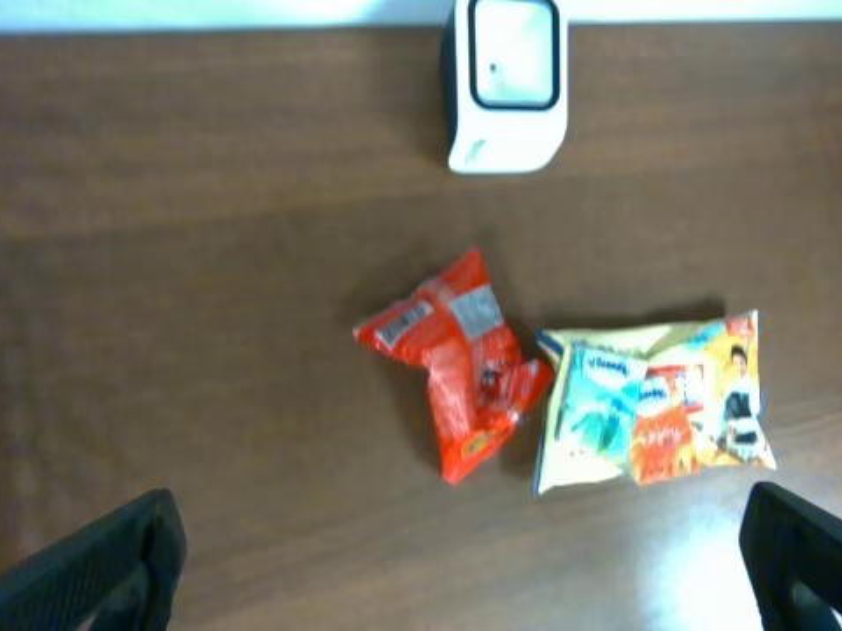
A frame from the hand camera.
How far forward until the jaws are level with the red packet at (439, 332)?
11 inches
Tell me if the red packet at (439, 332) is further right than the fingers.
no
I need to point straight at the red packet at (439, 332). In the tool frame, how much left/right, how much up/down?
left by 1 inch; down by 4 inches
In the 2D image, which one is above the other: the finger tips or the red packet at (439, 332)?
the red packet at (439, 332)
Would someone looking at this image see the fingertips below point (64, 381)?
yes
